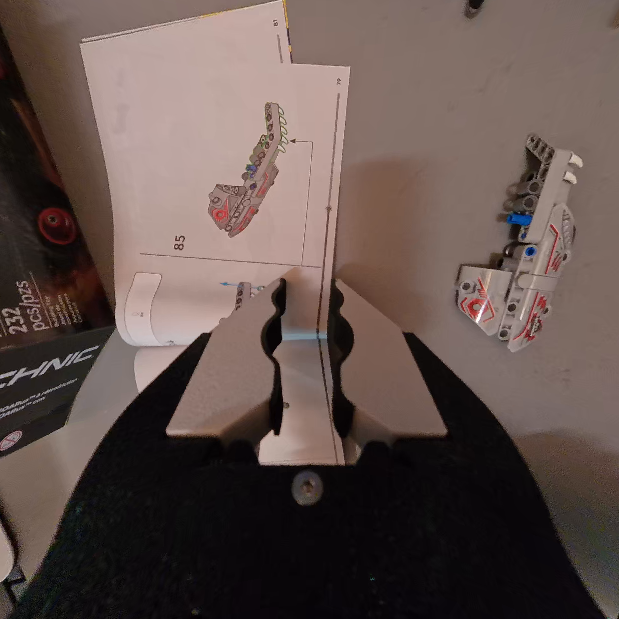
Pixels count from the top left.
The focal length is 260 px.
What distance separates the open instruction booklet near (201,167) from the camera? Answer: 0.164 m from the camera.
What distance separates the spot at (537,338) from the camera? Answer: 0.166 m from the camera.
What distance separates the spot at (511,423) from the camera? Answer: 0.173 m from the camera.
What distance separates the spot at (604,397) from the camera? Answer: 0.168 m from the camera.
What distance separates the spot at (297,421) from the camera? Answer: 0.173 m from the camera.
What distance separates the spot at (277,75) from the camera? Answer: 0.156 m from the camera.
